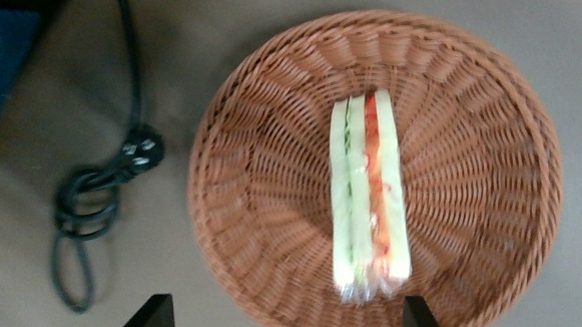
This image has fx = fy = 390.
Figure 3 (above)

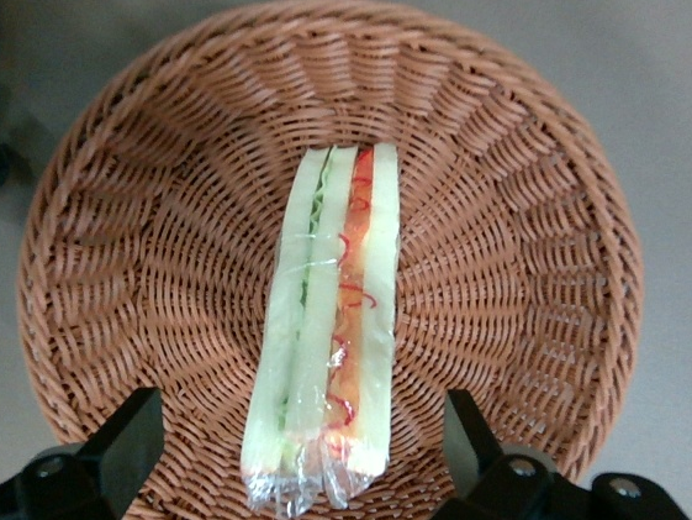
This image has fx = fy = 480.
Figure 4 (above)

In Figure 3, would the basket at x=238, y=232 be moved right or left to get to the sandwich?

right

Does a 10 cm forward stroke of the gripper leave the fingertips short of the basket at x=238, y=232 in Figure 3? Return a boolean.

True

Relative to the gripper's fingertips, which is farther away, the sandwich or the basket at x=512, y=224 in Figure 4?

basket

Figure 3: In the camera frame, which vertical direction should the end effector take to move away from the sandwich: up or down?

down

